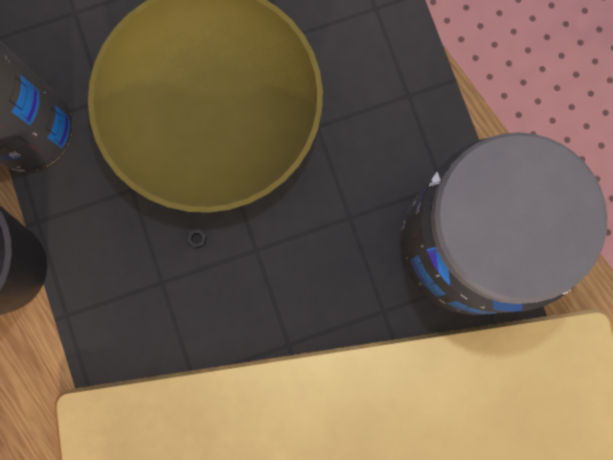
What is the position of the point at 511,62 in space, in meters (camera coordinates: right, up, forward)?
(0.362, 0.294, 1.359)

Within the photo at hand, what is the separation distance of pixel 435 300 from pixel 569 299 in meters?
0.08

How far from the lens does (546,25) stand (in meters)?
1.37

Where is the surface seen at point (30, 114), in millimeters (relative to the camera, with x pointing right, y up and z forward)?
(-141, 59, 394)

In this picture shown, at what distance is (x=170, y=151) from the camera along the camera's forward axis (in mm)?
456

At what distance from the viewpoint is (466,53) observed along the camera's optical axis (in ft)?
4.47

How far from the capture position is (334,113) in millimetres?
463

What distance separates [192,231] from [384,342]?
12.7 cm

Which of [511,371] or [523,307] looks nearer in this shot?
[523,307]

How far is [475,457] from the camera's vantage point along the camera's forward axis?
0.42 metres

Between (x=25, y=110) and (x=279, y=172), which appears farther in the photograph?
(x=279, y=172)

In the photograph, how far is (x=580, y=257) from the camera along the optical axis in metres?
0.34

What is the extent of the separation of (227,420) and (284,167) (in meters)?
0.14

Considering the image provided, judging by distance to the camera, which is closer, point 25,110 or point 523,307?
point 523,307

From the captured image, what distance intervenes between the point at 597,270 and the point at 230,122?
0.23 meters

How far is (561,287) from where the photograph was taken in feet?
1.11

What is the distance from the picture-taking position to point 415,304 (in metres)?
0.45
